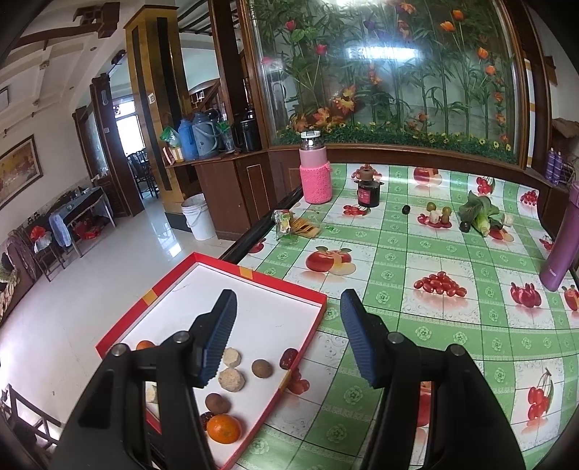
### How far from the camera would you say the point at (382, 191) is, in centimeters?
59.8cm or so.

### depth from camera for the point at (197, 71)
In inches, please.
143.2in, roughly.

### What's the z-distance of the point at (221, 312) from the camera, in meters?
About 0.093m.

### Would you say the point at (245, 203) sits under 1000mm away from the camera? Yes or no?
no

